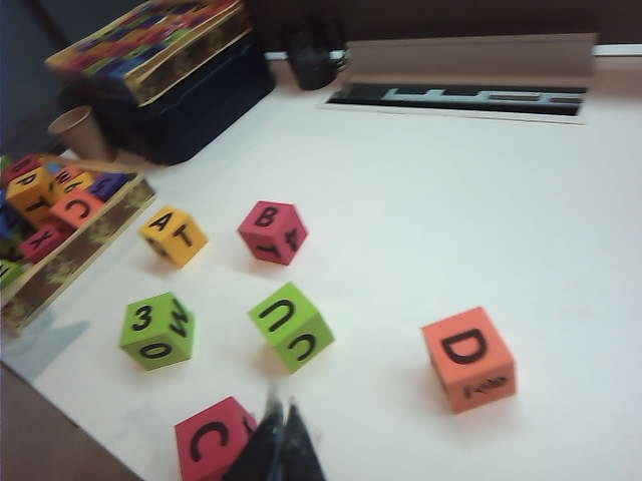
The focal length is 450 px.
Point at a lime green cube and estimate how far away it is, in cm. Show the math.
Pixel: (156, 336)
Edges: (120, 342), (192, 321)
Size in pixels = sqrt((192 - 120)^2 + (342 - 321)^2) = 75 px
Actual size ≈ 7.3 cm
Depth = focal length * actual size / size in pixels = 450 * 7.3 / 75 = 43.8 cm
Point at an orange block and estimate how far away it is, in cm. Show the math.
Pixel: (78, 205)
Edges: (66, 223), (86, 193)
Size in pixels = sqrt((86 - 66)^2 + (223 - 193)^2) = 36 px
Actual size ≈ 5.2 cm
Depth = focal length * actual size / size in pixels = 450 * 5.2 / 36 = 65.0 cm
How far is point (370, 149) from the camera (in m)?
0.63
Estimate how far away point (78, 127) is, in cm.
77.1
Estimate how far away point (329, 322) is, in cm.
45.0
